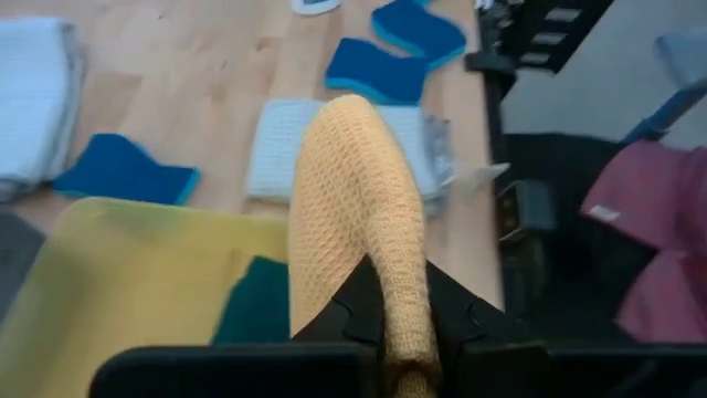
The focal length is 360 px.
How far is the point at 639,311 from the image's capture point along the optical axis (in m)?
0.434

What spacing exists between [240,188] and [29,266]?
6.13 inches

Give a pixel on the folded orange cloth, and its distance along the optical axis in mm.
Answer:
[394,315], 74 mm

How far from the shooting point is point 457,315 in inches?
2.65

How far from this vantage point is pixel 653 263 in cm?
45.2

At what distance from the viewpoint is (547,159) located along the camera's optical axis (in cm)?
54.8

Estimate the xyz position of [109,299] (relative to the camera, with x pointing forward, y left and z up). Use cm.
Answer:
(28.0, 19.5, -7.6)

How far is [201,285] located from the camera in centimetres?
29.0

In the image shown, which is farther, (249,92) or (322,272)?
(249,92)

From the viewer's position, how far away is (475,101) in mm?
393

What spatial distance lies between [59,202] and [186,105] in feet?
0.476

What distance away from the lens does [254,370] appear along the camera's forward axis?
35mm

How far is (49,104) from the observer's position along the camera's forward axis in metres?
0.336

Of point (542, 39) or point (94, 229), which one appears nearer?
point (94, 229)

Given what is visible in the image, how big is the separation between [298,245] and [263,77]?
31.7cm

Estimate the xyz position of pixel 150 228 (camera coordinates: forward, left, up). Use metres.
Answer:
(0.276, 0.159, -0.020)

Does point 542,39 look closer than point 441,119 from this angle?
No

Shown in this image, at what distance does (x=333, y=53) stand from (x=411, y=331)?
39.6 centimetres
